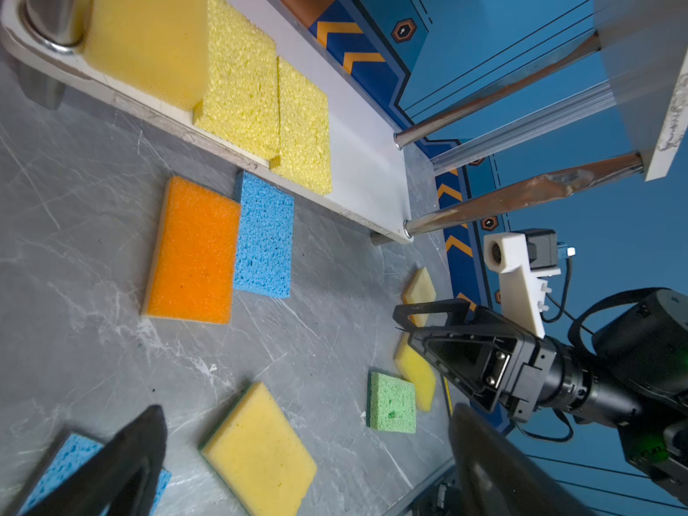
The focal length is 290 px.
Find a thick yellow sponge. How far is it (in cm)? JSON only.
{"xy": [255, 451], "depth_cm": 26.2}
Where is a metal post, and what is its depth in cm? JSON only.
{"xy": [563, 56], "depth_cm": 37.4}
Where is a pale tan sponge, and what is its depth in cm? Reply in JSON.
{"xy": [145, 46], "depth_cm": 18.3}
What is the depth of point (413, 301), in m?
0.559
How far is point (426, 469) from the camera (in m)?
0.512
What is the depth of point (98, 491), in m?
0.063
